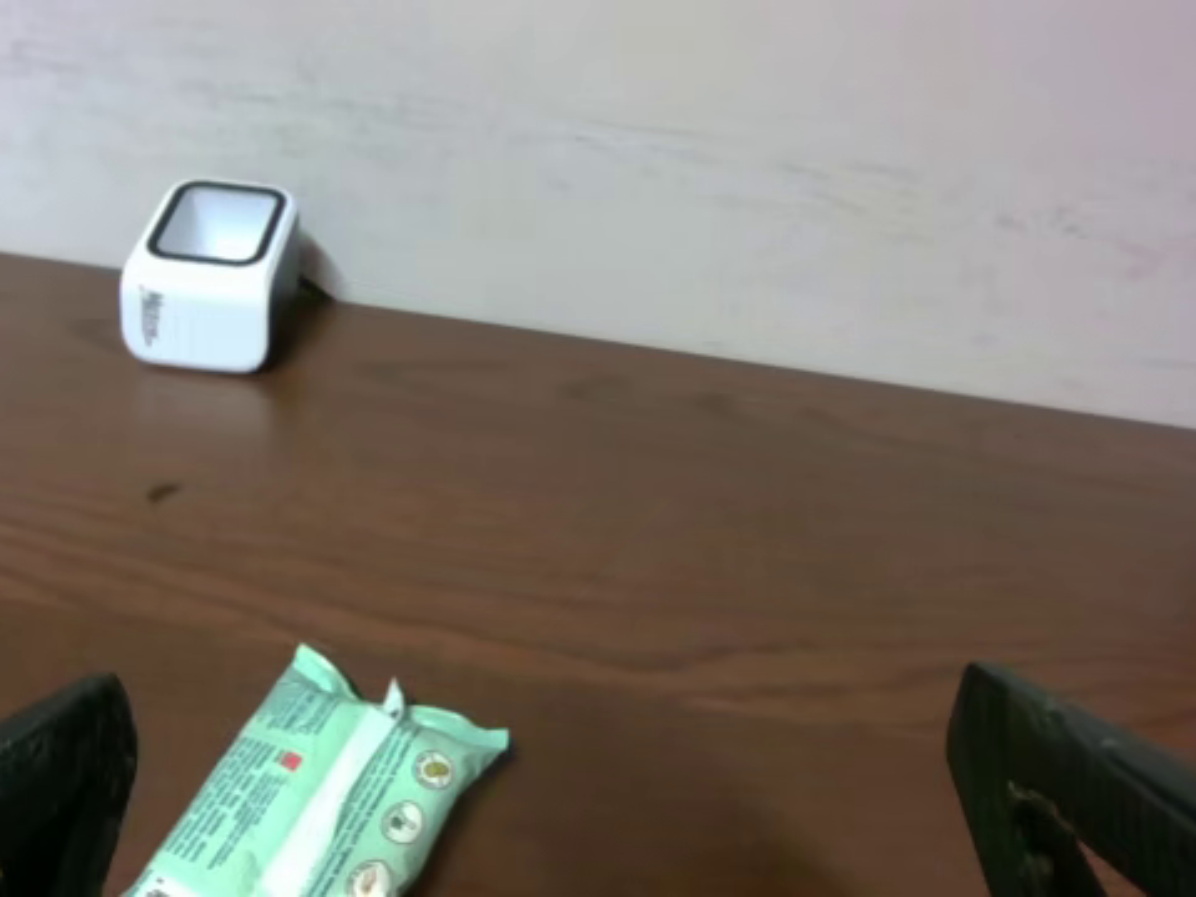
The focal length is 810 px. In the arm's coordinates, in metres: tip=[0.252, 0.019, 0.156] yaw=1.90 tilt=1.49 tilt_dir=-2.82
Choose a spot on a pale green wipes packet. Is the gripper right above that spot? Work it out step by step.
Pale green wipes packet: pixel (345, 771)
Where the gripper would land: below the picture
Offset right in the picture ≈ -0.043 m
Offset up in the picture ≈ 0.094 m
Picture right, in the arm's axes = (cos(yaw), sin(yaw)) = (cos(1.90), sin(1.90)) = (-0.323, 0.946)
Picture up, in the arm's axes = (-sin(yaw), cos(yaw)) = (-0.946, -0.323)
Move = offset right · picture right + offset up · picture up = -0.043 · (-0.323, 0.946) + 0.094 · (-0.946, -0.323) = (-0.075, -0.071) m
New position = tip + move = (0.252, 0.019) + (-0.075, -0.071) = (0.177, -0.052) m
Length of the move = √((-0.075)² + (-0.071)²) = 0.103 m
Lined up (within 0.02 m)? 0.103 ≥ 0.02, so no
